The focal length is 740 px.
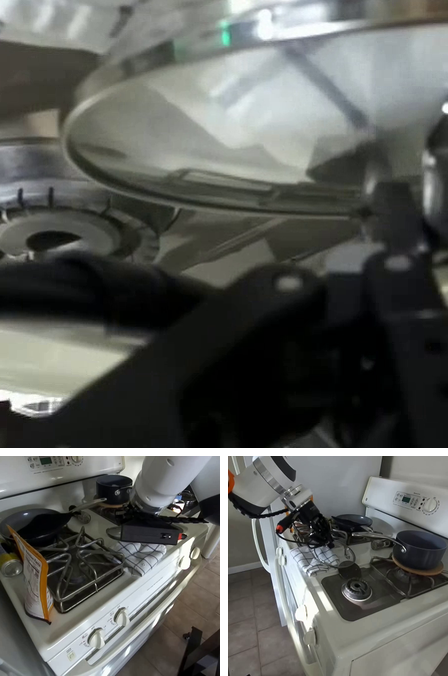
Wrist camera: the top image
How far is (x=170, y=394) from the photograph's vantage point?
3.92 inches

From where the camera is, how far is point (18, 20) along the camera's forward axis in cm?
16.8

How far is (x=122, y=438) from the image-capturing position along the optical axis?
0.093 m

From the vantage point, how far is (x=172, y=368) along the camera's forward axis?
10.5 centimetres

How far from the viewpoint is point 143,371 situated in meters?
0.104

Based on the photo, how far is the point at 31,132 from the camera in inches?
10.03

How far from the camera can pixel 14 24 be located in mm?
170
